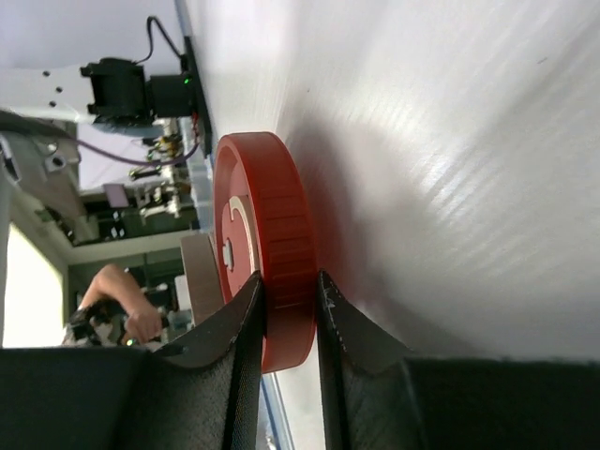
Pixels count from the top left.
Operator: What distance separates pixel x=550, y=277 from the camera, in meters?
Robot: 0.065 m
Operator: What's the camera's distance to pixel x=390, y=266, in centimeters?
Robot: 11.8 cm
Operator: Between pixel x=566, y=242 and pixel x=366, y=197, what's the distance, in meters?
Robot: 0.070 m
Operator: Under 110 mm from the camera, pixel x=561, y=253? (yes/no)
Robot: yes
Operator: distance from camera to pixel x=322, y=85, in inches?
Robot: 5.7 in
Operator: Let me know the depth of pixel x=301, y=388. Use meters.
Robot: 0.261 m
